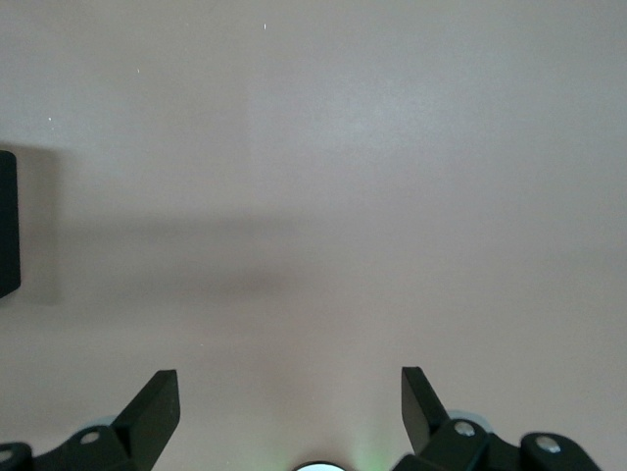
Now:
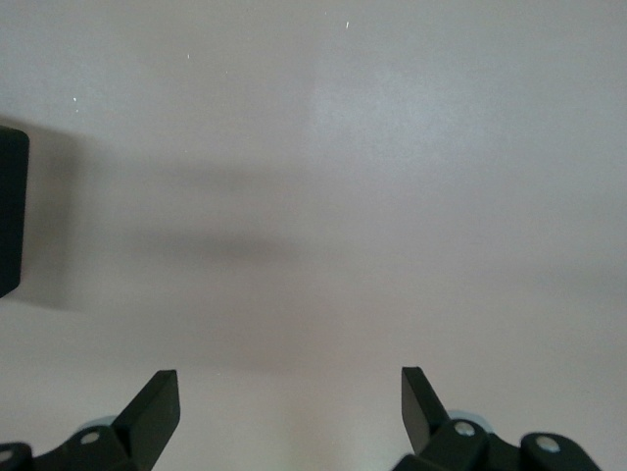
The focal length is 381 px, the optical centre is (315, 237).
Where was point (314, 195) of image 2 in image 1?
[261, 175]
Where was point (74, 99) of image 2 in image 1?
[49, 119]
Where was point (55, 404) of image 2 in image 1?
[61, 393]
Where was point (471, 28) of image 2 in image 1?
[371, 15]
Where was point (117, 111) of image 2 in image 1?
[86, 125]
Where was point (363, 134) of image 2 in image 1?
[295, 117]
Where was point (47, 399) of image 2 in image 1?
[54, 389]
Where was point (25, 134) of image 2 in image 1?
[12, 154]
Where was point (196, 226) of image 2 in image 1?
[164, 214]
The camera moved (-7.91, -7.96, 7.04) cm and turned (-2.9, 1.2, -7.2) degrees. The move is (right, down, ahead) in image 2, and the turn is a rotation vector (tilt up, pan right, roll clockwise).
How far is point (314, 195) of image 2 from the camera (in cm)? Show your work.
In image 1: (261, 175)
Lens distortion: small
Corrected for the turn = (261, 175) rotated by (2.9, -1.2, 7.2) degrees = (262, 148)
Parallax in x = 262 − 314 = -52 px
Pixels from centre = 262 − 315 = -53 px
Depth = (focal length × move right − pixels from centre × move ahead) / parallax = (381 × (-7.91) − (-53) × 7.04) / (-52) = (-3013.71 − (-373.12)) / (-52) = -2640.59 / (-52) = 50.8 cm
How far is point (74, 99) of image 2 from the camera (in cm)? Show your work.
In image 1: (49, 119)
Lens distortion: small
Corrected for the turn = (49, 119) rotated by (2.9, -1.2, 7.2) degrees = (50, 61)
Parallax in y = 61 − 99 = -38 px
Pixels from centre = 61 − 237 = -176 px
Depth = (focal length × move down − pixels from centre × move ahead) / parallax = (381 × (-7.96) − (-176) × 7.04) / (-38) = (-3032.76 − (-1239.04)) / (-38) = -1793.72 / (-38) = 47.2 cm
